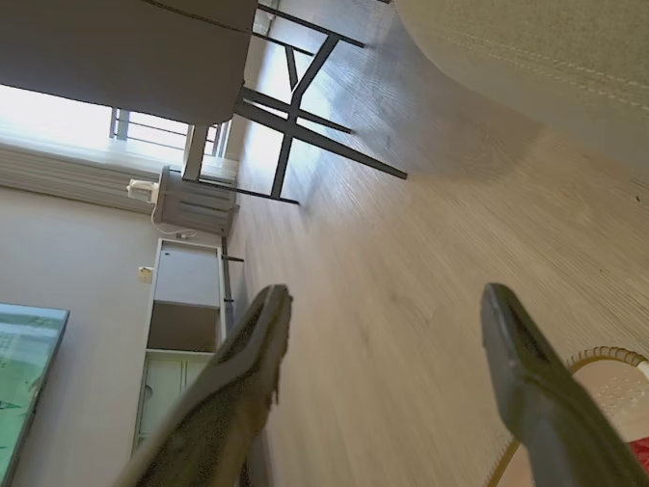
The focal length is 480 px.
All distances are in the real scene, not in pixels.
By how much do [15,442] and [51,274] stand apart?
1382 millimetres

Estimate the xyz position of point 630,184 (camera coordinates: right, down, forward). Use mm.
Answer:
(375, -71, 543)

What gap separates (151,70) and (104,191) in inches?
138.55

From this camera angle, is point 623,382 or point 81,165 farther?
point 81,165

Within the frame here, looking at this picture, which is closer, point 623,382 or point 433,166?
point 623,382

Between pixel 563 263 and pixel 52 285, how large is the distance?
323.5 centimetres

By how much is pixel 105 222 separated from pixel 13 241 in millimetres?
690

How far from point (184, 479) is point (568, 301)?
645mm

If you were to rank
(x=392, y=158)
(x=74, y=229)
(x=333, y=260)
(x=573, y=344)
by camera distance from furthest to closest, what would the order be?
(x=74, y=229)
(x=333, y=260)
(x=392, y=158)
(x=573, y=344)

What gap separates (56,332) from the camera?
272.9cm

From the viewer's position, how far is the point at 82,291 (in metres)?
3.189

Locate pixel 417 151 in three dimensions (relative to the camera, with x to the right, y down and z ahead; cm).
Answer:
(22.2, -21.8, 111.4)

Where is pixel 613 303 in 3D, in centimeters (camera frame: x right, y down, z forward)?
(35.1, 7.4, 54.6)

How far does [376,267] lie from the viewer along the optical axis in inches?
48.71

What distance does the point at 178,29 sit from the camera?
0.876m

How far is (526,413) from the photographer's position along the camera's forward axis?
8.1cm

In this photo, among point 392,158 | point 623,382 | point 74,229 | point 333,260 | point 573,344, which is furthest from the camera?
point 74,229

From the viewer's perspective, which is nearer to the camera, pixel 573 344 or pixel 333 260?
pixel 573 344

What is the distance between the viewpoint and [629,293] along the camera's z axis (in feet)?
1.728

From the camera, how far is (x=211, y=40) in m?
0.908

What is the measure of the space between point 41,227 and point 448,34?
157.01 inches

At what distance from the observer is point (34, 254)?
11.169 ft

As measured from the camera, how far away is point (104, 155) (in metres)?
3.998
